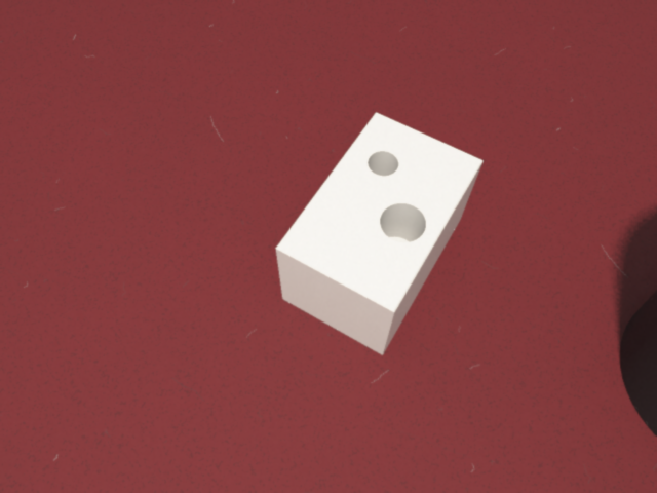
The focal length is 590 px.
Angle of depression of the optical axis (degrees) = 61
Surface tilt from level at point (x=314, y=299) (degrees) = 90
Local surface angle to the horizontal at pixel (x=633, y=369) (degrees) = 86
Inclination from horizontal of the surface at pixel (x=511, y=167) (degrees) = 0
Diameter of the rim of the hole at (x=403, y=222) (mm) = 18
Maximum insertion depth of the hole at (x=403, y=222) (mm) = 27
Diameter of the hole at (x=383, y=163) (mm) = 13
